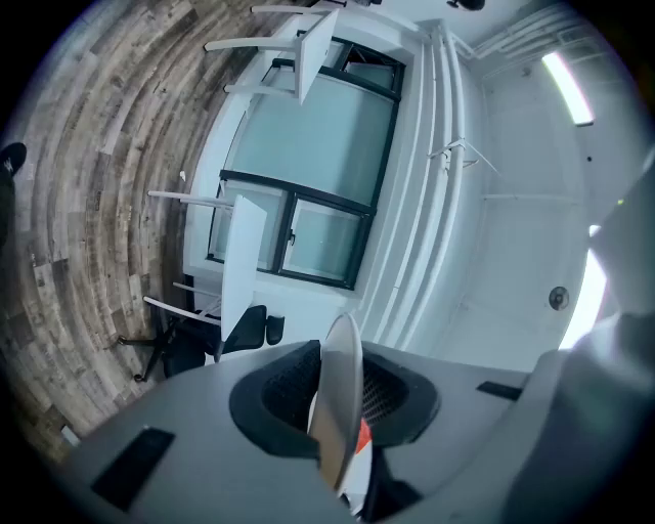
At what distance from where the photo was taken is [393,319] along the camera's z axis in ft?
4.180

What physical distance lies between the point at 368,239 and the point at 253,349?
5.464 feet

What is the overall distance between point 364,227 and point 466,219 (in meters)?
1.239

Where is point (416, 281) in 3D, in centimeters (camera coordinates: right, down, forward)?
(72.9, 16.5, 119.3)

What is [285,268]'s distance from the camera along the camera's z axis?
1.663 meters

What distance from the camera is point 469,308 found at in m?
1.579

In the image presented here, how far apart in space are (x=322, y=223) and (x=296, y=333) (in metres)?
1.199

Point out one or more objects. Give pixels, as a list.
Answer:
- plate [339, 394]

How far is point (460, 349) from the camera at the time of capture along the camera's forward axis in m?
1.573

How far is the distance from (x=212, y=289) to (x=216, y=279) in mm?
146

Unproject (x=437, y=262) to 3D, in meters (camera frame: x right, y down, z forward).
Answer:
(0.776, 0.001, 0.976)

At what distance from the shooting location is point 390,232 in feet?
4.656

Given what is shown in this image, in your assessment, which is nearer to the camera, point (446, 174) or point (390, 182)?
point (446, 174)

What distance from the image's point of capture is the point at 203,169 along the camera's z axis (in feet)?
3.396

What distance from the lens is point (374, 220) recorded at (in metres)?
1.628

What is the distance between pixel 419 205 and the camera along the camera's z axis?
1.283 metres

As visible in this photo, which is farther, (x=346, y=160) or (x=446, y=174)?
(x=346, y=160)

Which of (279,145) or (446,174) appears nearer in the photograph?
(446,174)
